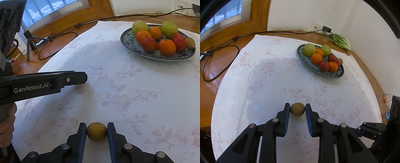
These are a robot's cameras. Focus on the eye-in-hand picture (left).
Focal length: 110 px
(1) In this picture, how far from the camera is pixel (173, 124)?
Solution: Roughly 4.1 inches
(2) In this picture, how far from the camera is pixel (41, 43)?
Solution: Roughly 20.8 inches
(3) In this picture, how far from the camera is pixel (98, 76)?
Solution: Roughly 7.6 inches
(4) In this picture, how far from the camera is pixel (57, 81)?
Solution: Roughly 3.8 inches
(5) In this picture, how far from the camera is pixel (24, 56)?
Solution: Roughly 21.5 inches
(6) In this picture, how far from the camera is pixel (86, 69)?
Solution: Roughly 8.5 inches
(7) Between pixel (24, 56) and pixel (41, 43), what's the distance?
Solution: Roughly 5.9 inches
